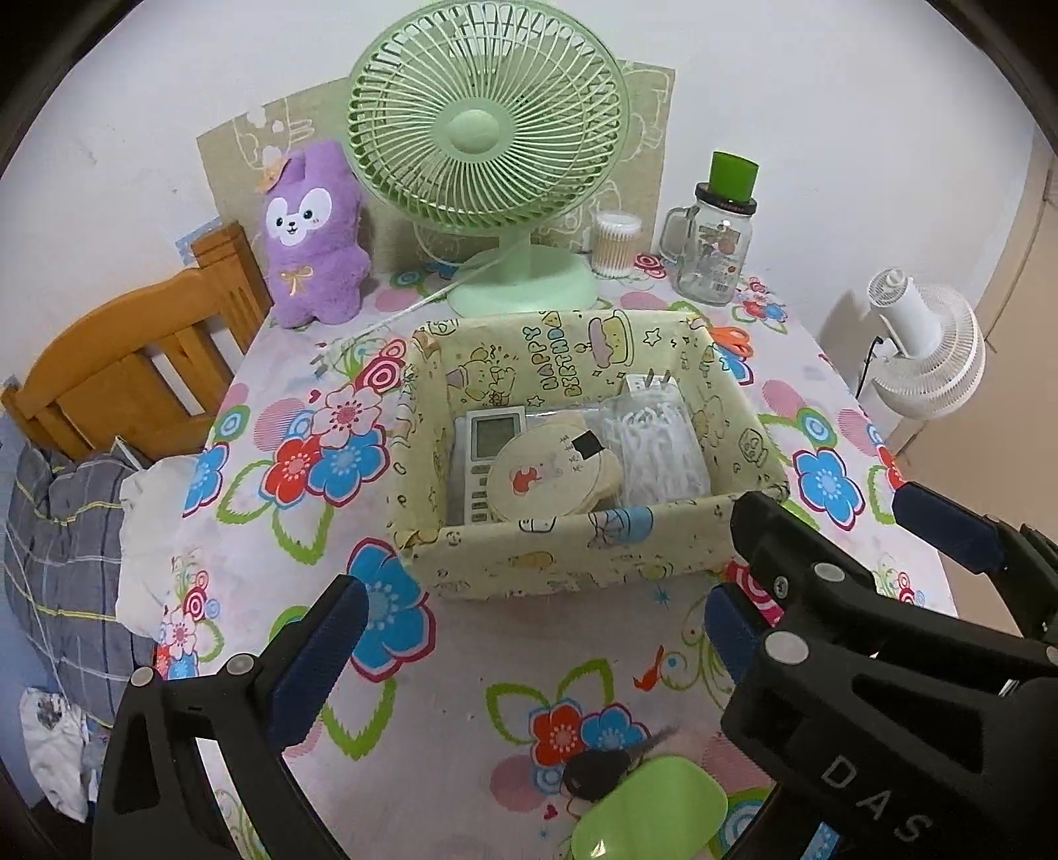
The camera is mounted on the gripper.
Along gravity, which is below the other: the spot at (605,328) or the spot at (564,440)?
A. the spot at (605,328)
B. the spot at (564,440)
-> B
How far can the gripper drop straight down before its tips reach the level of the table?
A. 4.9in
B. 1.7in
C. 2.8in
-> A
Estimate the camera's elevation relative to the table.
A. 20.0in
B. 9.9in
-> B
